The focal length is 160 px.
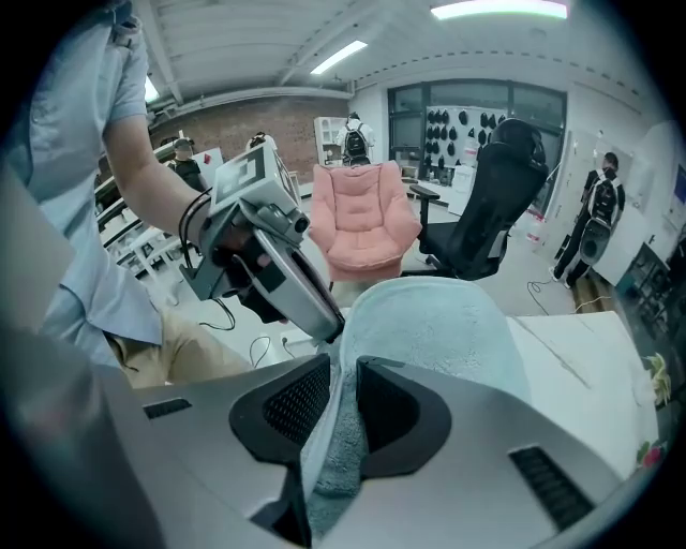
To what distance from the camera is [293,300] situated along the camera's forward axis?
11.6 centimetres

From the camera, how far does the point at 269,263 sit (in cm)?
11.4

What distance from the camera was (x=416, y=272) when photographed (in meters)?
1.21

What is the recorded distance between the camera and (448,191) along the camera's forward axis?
2536 millimetres

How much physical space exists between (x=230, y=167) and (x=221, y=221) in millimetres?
61

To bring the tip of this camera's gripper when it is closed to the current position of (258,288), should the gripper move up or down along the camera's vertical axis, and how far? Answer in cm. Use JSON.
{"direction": "up", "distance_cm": 4.5}

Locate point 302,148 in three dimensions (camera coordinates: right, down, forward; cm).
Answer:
(-93.6, -294.1, 303.6)

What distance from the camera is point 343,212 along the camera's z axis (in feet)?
3.69

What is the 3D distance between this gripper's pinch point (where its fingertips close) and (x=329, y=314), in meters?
0.03

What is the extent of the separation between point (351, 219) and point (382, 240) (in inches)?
12.01

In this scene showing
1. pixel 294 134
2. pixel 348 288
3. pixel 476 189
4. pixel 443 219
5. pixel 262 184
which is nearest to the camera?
pixel 262 184

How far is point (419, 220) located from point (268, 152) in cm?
92.0

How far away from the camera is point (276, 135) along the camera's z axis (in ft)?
8.50

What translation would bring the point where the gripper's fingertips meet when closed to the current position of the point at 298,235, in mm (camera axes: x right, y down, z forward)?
(-47, -103, 76)

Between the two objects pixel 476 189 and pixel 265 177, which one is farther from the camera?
pixel 476 189

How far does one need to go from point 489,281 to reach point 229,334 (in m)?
2.20

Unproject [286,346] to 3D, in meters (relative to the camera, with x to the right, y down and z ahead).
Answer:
(-0.355, 0.425, 0.928)

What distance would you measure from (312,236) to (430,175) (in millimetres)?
3514

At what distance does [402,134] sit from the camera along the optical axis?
112.99 inches

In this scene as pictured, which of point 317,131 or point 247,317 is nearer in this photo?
point 247,317

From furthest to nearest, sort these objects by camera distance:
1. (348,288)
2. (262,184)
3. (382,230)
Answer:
(348,288)
(382,230)
(262,184)

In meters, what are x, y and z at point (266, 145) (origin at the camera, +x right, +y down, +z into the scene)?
(-0.073, -0.125, 0.118)

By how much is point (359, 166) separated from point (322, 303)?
1322 millimetres

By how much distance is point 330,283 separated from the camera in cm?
106.5

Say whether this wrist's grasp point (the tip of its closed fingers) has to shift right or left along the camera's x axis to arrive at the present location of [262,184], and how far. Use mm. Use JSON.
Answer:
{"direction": "left", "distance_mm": 57}

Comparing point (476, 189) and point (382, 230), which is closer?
point (476, 189)

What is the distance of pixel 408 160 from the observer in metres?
3.11
